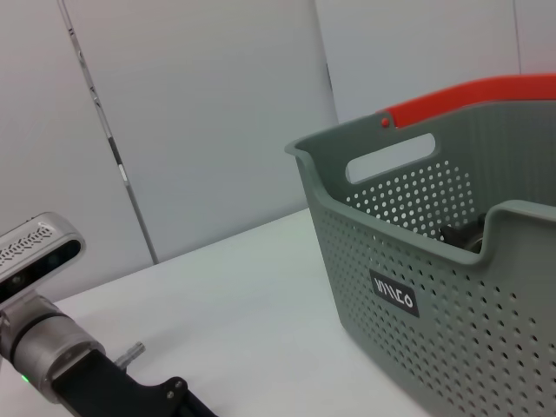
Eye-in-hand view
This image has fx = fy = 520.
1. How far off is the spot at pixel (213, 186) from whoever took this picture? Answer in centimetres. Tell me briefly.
The depth of the spot at pixel (213, 186) is 88.3 cm.
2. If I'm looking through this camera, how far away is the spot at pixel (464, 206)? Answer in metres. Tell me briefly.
Along the camera's viewing axis, the spot at pixel (464, 206) is 0.589 m out.
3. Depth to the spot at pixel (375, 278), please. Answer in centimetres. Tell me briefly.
In this image, the depth of the spot at pixel (375, 278) is roughly 39.6 cm.
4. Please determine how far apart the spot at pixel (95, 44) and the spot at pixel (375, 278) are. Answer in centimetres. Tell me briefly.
Straight-line distance, the spot at pixel (95, 44) to the spot at pixel (375, 278): 58.1 cm.
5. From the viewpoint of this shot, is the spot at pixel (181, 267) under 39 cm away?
no
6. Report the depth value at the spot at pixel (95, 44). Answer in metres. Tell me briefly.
The z-distance from the camera to the spot at pixel (95, 44) is 0.767 m.
